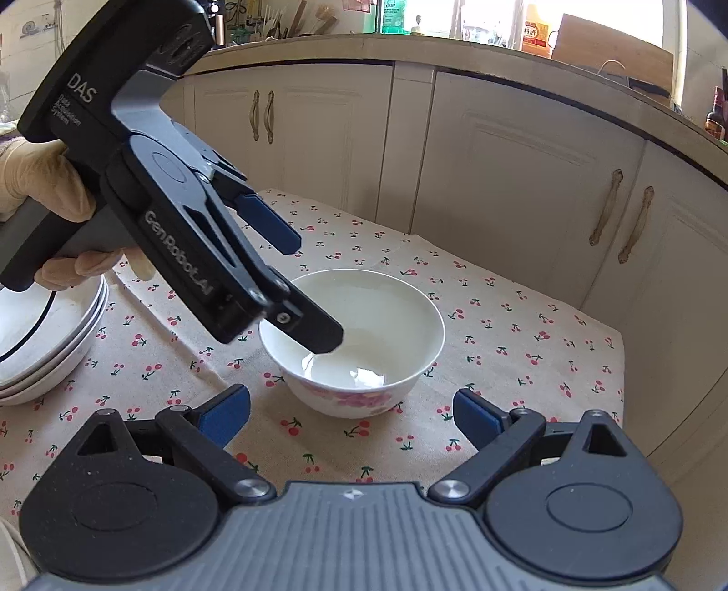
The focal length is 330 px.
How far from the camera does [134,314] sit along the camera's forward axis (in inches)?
10.41

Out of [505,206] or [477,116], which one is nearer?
[477,116]

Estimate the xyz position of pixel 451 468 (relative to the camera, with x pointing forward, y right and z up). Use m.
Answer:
(0.177, 0.058, -0.091)

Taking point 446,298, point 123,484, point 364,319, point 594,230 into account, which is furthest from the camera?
point 594,230

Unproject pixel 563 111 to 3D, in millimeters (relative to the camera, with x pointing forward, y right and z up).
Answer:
(382, 332, 317)

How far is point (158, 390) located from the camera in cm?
20.5

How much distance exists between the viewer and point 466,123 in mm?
495

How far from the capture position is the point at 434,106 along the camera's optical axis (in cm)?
51.0

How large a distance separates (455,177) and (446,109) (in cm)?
12.8

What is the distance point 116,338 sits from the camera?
24.0cm

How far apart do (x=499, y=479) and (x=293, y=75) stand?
33.10 inches

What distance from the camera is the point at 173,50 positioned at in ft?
0.300

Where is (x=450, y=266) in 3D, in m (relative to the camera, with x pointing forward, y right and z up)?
(0.362, 0.109, 0.052)

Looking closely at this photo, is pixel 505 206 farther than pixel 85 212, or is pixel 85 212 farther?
pixel 505 206

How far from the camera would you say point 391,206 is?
2.225 feet

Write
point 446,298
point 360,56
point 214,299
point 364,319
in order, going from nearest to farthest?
point 214,299, point 364,319, point 446,298, point 360,56

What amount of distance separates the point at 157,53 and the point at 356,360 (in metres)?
0.223

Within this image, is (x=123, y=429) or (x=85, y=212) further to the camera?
(x=85, y=212)

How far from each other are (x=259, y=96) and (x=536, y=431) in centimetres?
92.4

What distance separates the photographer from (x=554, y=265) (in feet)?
1.711

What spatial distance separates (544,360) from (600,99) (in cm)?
38.9

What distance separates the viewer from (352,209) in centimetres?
74.2

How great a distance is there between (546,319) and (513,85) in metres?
0.395
